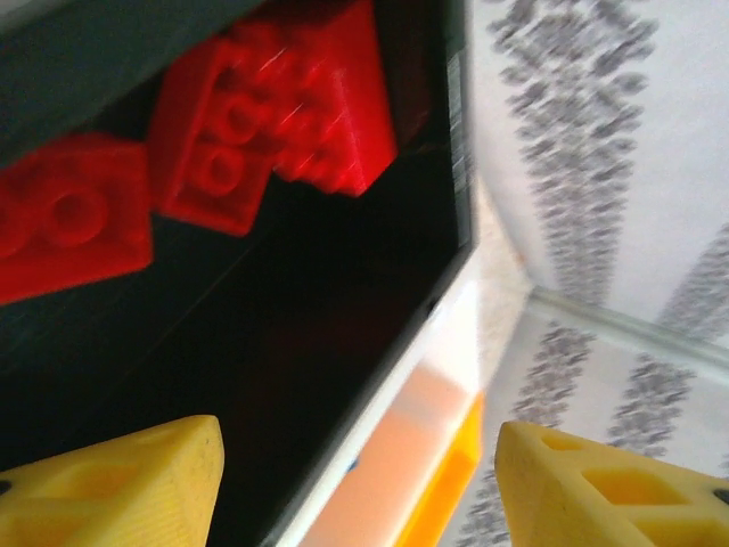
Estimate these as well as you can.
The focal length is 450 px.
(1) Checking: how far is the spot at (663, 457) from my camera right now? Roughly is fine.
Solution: 0.62 m
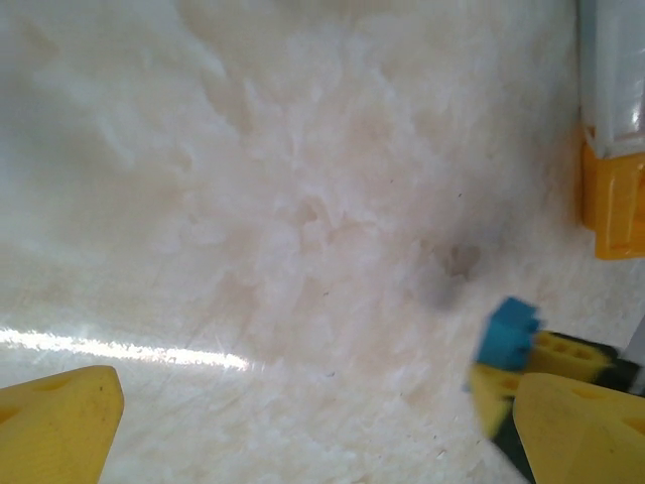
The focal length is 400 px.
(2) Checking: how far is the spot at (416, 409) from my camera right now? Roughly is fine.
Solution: 0.33 m
